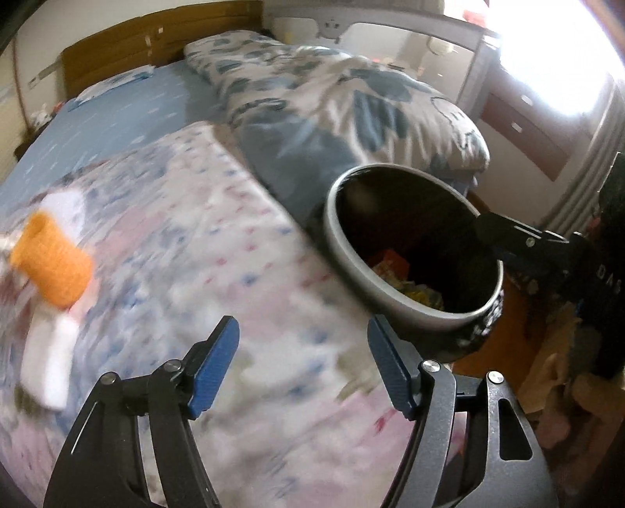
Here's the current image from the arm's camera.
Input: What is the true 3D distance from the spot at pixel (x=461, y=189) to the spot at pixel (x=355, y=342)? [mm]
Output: approx. 642 mm
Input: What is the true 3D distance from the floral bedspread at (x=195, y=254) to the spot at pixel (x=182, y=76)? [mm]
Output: approx. 1347 mm
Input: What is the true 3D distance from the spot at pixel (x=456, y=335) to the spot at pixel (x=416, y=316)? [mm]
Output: approx. 47 mm
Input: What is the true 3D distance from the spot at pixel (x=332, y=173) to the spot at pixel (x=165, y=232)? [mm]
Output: approx. 211 mm
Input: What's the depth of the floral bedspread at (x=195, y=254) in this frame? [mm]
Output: approx. 185 mm
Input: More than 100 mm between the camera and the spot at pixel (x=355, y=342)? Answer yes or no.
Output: yes
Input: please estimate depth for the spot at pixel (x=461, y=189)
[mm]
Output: approx. 563 mm
